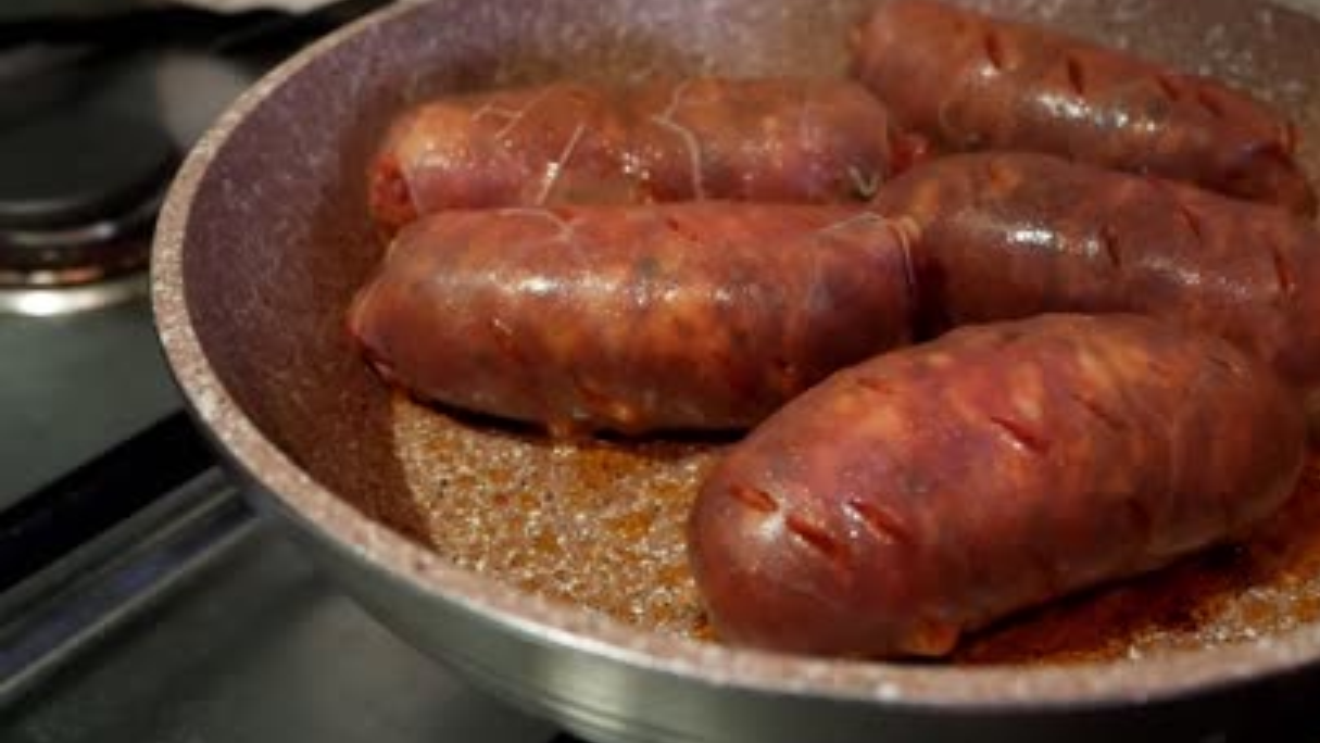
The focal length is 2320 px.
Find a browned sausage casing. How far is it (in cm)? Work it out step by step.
Pixel: (989, 480)
Edges: (695, 565), (1289, 395)
Apparent span = √((1289 − 695)² + (565 − 395)²) = 618 px
Real span ≈ 10.3 cm
Distance from the camera = focal length × real span ÷ apparent span = 2320 × 10.3 ÷ 618 = 38.7 cm
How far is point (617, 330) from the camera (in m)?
0.429
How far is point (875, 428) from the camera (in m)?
0.386
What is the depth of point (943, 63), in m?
0.495
